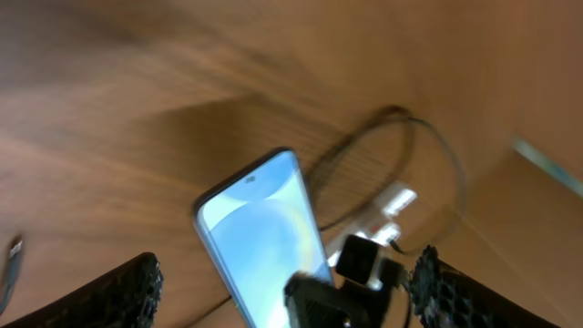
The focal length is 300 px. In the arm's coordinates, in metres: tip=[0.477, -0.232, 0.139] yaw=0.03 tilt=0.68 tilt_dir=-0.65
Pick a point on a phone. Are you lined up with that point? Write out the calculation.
Phone: at (256, 226)
Going straight down, the gripper lands at: (165, 67)
Gap right in the image: about 0.010 m
Gap up in the image: about -0.066 m
Image right, in the arm's axes = (cos(yaw), sin(yaw)) = (cos(0.03), sin(0.03)) = (1.000, 0.030)
Image up, in the arm's axes = (-sin(yaw), cos(yaw)) = (-0.030, 1.000)
Move = gap right * image right + gap up * image up = 0.010 * (1.000, 0.030) + (-0.066) * (-0.030, 1.000) = (0.012, -0.066) m
New position = tip + move = (0.477, -0.232) + (0.012, -0.066) = (0.489, -0.298) m
Length of the move = sqrt(0.012^2 + (-0.066)^2) = 0.067 m
Lined up (within 0.02 m)? 0.067 >= 0.02, so no
